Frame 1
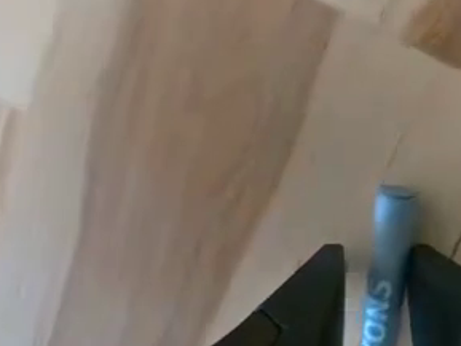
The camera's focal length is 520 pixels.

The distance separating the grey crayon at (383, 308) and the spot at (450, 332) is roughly 3.0 cm.
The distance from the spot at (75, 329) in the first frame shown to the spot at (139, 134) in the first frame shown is 5.0 cm.
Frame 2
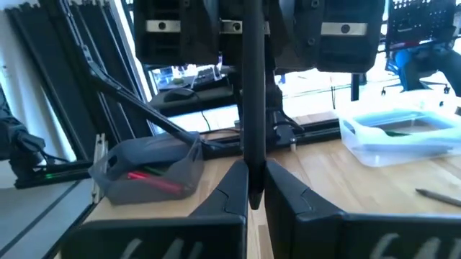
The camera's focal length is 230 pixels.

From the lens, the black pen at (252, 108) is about 10.3 cm away.
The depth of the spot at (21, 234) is 172.2 cm.
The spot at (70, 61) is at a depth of 46.2 cm.
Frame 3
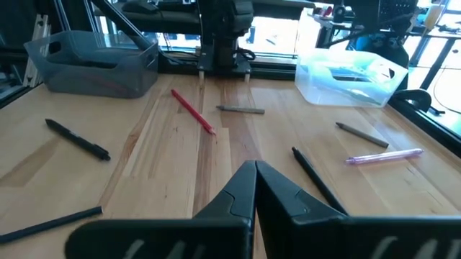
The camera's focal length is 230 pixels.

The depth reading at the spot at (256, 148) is 34.4 cm.
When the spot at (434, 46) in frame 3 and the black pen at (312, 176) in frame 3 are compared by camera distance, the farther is the spot at (434, 46) in frame 3.
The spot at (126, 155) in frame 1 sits 11.5 cm from the camera.
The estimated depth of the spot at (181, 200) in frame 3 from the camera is 25.3 cm.
